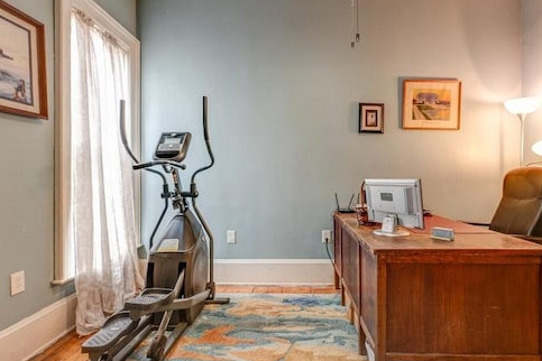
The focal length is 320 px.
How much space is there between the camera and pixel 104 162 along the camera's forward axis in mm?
2501

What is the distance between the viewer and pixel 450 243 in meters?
1.41

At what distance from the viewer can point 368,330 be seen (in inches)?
58.9

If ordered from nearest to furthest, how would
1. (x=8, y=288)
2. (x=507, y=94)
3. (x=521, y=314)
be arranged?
(x=521, y=314)
(x=8, y=288)
(x=507, y=94)

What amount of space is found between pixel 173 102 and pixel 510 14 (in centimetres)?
333

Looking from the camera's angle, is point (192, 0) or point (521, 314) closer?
point (521, 314)

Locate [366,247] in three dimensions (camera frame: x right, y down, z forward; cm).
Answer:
(46, 32, 149)

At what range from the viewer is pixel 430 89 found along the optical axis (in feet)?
9.82

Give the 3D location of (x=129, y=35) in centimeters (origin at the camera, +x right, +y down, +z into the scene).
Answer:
(-127, -131, 300)

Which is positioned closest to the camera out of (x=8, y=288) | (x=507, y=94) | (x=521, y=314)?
(x=521, y=314)

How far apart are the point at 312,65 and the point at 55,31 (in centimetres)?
203

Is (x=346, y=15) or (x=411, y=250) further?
(x=346, y=15)

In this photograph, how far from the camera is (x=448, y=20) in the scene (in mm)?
3020

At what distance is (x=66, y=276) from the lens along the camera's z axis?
2122 millimetres

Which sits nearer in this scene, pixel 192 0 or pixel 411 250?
pixel 411 250

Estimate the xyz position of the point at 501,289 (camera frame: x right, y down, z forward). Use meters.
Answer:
(0.99, 0.47, 1.31)

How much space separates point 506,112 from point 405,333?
2.68m

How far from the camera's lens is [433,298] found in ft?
4.38

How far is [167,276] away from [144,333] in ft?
1.20

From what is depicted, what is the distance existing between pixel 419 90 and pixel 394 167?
0.77 meters

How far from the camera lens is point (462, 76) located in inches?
118

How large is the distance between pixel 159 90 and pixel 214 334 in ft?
7.58

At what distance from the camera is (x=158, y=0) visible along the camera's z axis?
3.22m
